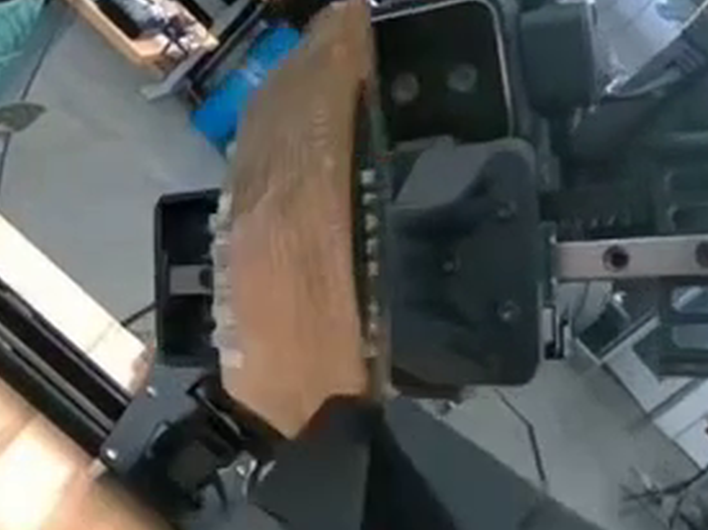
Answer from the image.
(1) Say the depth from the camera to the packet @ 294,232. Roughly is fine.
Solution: 12 cm
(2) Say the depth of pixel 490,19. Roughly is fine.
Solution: 23 cm
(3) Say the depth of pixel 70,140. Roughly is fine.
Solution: 323 cm
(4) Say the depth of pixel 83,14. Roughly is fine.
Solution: 177 cm
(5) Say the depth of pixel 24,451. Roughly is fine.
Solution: 58 cm
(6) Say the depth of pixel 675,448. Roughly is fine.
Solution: 550 cm
